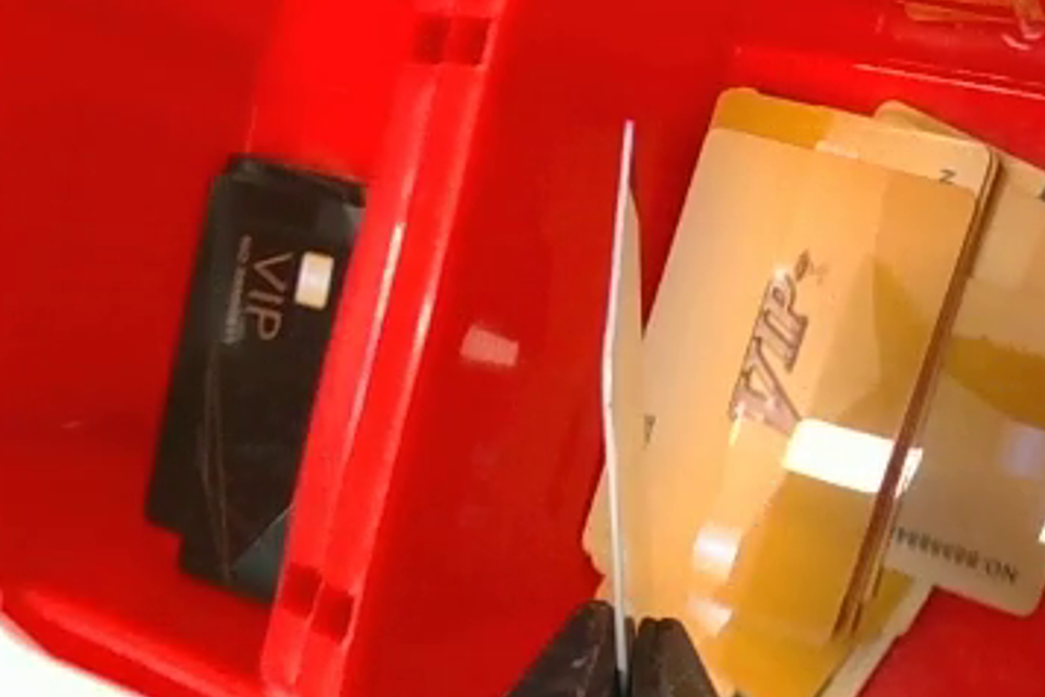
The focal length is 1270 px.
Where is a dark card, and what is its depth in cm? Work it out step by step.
Position in the image: (282, 224)
Opposite edges: (199, 574), (293, 169)
Size in pixels = √((293 - 199)² + (574 - 169)²) = 416 px
Actual size ≈ 9.5 cm
Depth = focal length × actual size / size in pixels = 1270 × 9.5 / 416 = 29.0 cm
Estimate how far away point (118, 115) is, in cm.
26.6
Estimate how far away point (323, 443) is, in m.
0.199
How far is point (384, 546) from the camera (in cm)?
19.5
